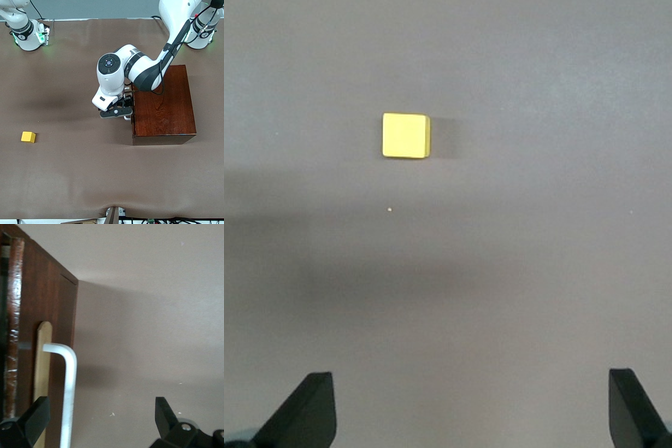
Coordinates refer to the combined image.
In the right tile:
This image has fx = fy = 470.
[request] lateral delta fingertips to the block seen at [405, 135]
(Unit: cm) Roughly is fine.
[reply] left 10 cm
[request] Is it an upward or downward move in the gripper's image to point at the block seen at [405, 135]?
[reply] up
